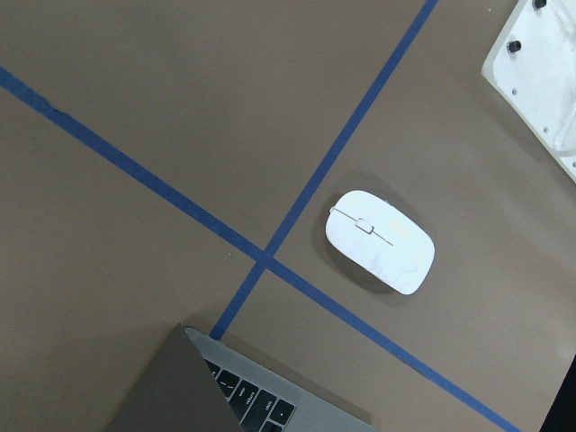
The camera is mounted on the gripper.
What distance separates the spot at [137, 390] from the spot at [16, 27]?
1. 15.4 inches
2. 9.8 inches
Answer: 2
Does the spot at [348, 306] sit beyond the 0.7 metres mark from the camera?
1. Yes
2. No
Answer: 2
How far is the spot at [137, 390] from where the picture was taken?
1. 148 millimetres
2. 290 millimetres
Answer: 2
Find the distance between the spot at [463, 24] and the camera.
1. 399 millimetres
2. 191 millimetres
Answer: 1
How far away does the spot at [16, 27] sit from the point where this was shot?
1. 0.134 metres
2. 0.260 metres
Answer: 2
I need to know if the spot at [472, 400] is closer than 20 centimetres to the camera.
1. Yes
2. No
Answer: 2
